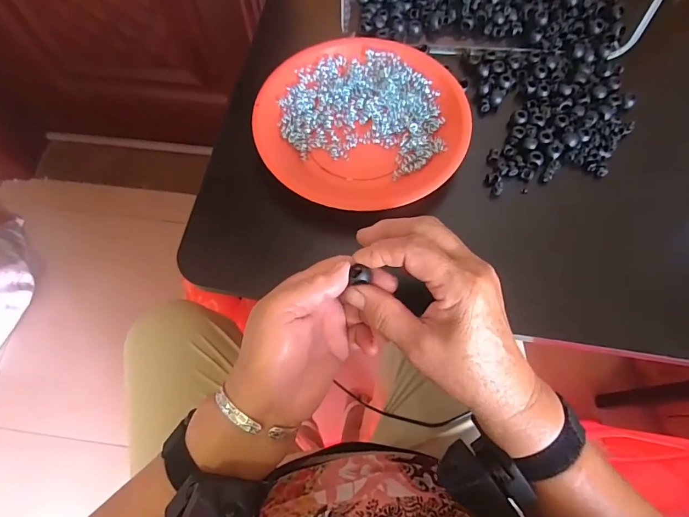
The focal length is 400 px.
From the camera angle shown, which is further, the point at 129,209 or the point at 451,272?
the point at 129,209

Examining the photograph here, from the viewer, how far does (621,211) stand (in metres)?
0.601

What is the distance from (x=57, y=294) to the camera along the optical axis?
123.3 cm

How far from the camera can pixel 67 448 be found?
1154mm

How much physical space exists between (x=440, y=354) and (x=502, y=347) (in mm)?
37

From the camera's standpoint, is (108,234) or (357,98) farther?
(108,234)

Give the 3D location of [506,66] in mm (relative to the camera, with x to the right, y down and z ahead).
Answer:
(167, -198, 417)

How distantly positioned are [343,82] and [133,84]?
0.965m

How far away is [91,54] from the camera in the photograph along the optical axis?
3.336ft

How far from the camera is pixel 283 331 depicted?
24.5cm

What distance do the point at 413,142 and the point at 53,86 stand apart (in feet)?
3.891

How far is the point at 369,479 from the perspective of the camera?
32.8 centimetres

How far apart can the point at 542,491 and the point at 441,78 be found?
13.75 inches

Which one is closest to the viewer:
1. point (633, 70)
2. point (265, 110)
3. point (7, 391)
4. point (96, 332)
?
point (265, 110)

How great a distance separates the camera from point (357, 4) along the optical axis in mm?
438

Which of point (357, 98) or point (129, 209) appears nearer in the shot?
point (357, 98)

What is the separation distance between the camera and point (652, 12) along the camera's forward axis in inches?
15.19

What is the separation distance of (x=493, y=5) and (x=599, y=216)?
0.374m

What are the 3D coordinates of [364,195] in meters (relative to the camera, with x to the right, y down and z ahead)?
(0.018, -0.056, 0.362)

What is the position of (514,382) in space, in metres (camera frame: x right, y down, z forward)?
(0.103, 0.075, 0.246)

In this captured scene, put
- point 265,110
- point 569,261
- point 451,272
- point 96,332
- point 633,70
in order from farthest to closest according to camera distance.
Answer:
1. point 96,332
2. point 569,261
3. point 633,70
4. point 265,110
5. point 451,272

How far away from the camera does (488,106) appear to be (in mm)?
400

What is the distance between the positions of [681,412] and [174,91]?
144.4 cm
